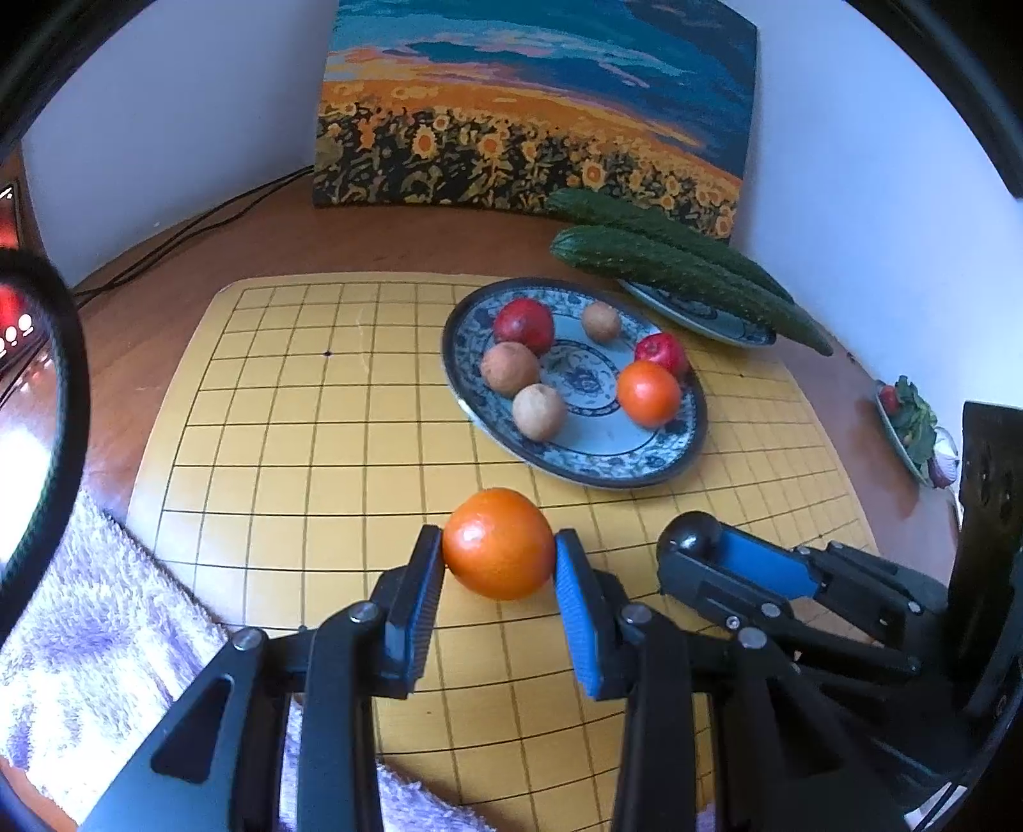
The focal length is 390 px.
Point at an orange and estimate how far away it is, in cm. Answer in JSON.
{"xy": [499, 541], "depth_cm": 10.5}
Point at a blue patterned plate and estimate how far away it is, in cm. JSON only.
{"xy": [601, 448], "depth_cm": 17.9}
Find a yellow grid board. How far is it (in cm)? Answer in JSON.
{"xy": [293, 472], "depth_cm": 14.6}
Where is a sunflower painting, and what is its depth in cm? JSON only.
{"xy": [449, 102], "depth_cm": 26.1}
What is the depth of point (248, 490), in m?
0.137
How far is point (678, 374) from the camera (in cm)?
19.4
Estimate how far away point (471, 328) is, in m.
0.203
